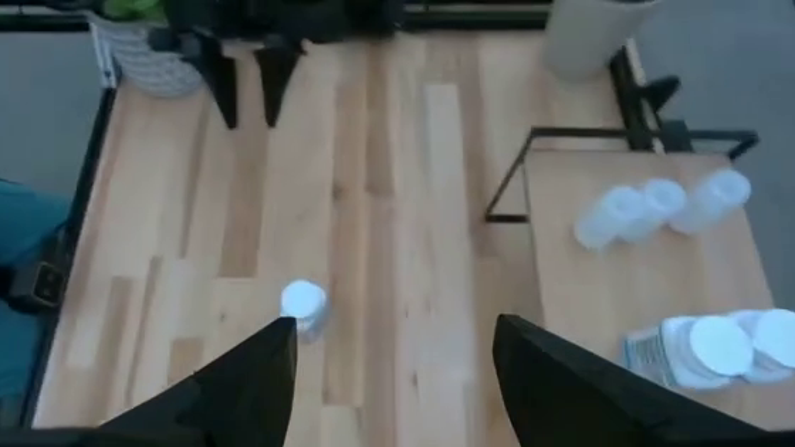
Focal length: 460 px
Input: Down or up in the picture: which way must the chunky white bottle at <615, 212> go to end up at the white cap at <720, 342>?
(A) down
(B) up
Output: A
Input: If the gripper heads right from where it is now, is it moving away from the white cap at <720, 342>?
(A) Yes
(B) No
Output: B
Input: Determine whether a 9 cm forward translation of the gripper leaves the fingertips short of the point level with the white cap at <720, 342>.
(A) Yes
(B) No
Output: A
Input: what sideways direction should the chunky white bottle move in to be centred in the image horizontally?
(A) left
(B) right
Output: A
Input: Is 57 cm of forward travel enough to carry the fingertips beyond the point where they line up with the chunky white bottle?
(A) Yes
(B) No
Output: A
